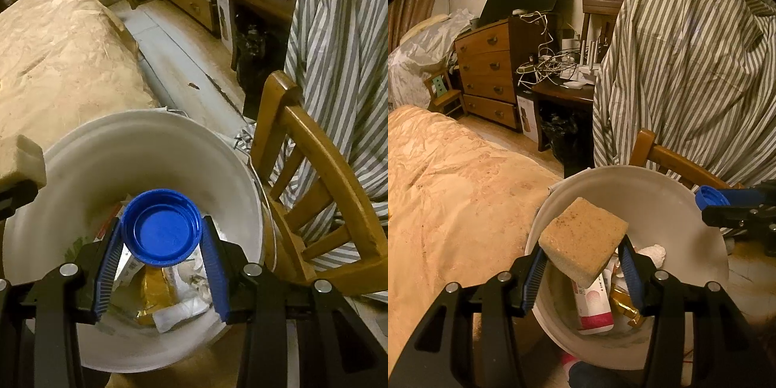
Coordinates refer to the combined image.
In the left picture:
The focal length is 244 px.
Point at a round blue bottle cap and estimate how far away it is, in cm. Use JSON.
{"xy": [163, 227], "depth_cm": 12.0}
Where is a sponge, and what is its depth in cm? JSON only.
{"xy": [13, 162], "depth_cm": 14.5}
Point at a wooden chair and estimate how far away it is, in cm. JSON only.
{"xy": [320, 169], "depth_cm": 22.5}
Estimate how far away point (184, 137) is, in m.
0.250
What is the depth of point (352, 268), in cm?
17.9
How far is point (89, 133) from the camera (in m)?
0.260
